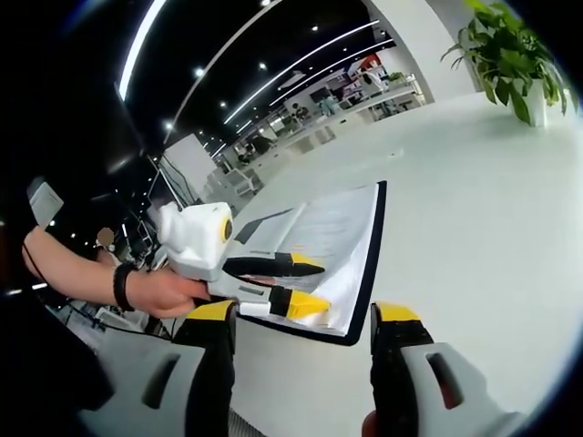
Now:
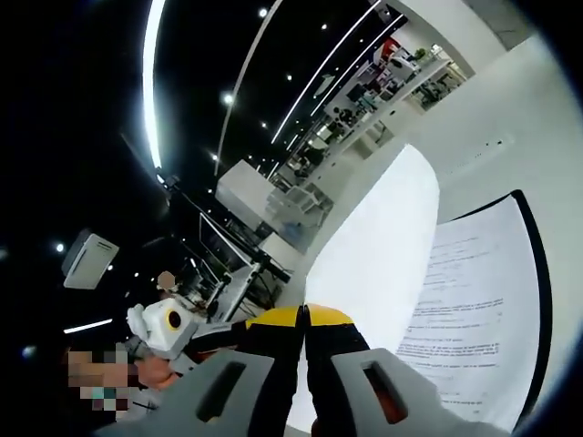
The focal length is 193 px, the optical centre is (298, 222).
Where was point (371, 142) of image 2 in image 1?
[316, 141]
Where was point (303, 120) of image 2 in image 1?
[261, 108]
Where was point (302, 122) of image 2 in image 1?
[260, 110]
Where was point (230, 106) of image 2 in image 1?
[198, 81]
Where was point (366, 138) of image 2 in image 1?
[313, 138]
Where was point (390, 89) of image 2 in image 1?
[352, 100]
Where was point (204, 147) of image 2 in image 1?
[162, 113]
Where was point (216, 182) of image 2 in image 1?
[163, 151]
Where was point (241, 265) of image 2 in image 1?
hidden
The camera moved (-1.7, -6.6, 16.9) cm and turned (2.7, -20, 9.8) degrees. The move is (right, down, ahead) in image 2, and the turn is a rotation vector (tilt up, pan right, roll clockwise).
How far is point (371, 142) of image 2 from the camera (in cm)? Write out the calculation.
Same point in image 1: (316, 141)
Lens distortion: too large to triangulate
Estimated depth ≈ 300.6 cm
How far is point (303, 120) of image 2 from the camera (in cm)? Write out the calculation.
Same point in image 1: (261, 108)
Lens distortion: too large to triangulate
Estimated depth ≈ 481.0 cm
